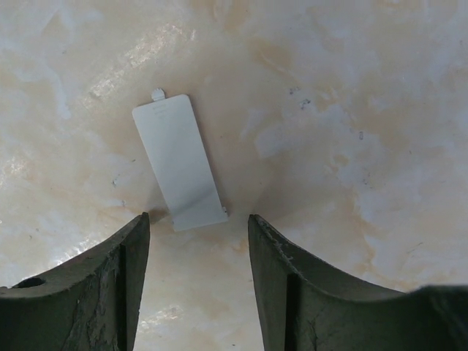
- Estimate how far from the lens the detached white cover plate is. Roughly is fine. Tell me briefly.
- Roughly 0.13 m from the viewpoint.
- Is the detached white cover plate's width under 0.01 m?
- no
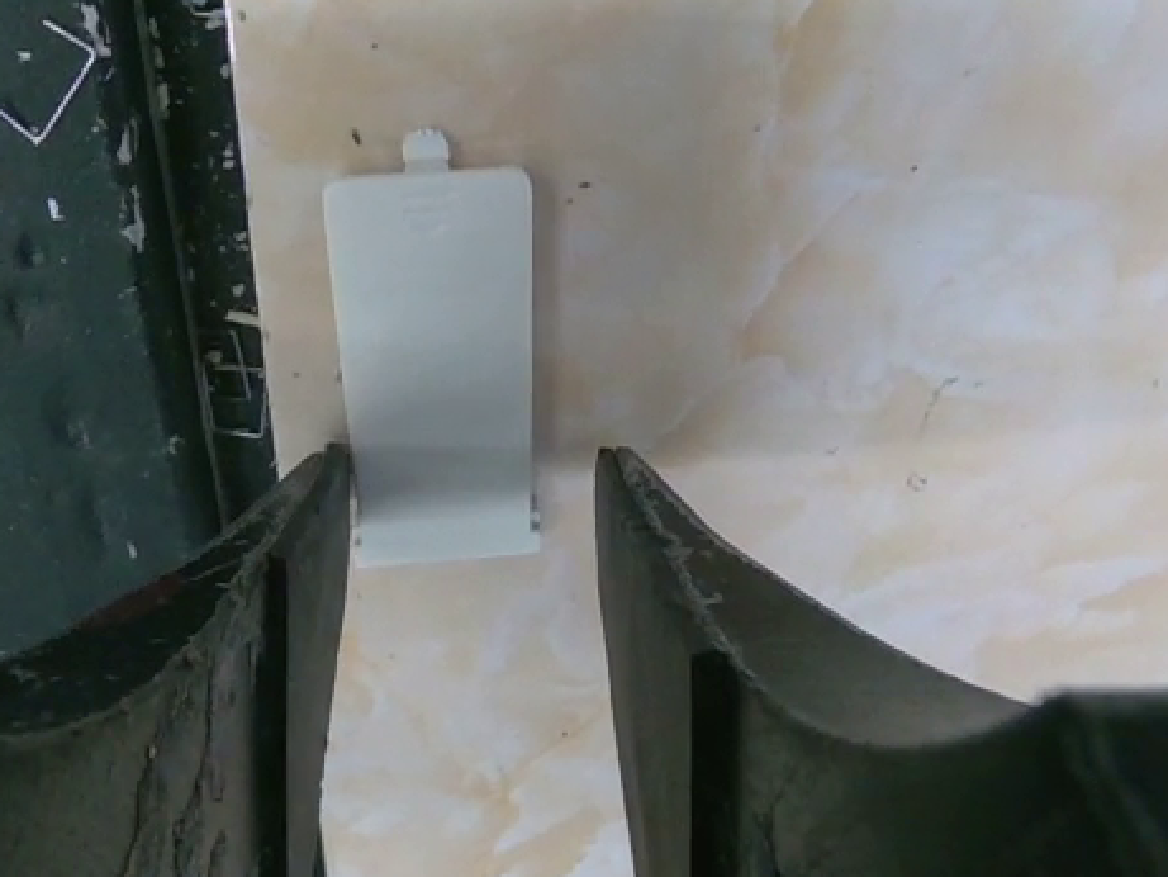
- Estimate how far from the lens the detached white cover plate is. Roughly is fine. Tell me briefly.
- Roughly 0.13 m from the viewpoint.
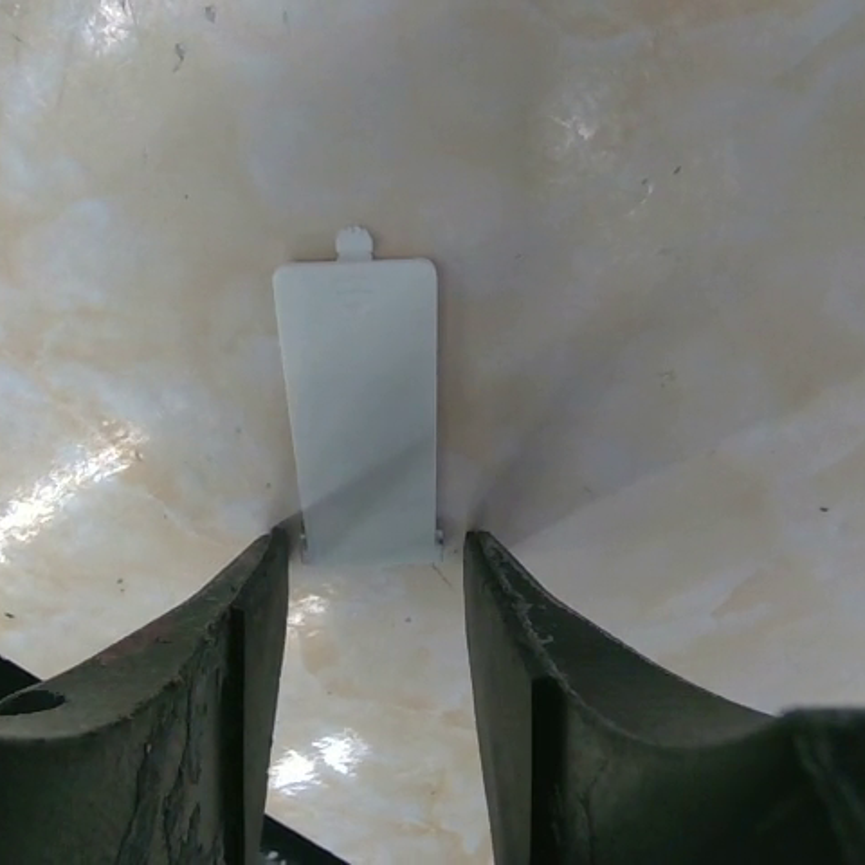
- Estimate how far from the lens the detached white cover plate is. Roughly is fine. Tell me briefly.
- Roughly 0.12 m from the viewpoint.
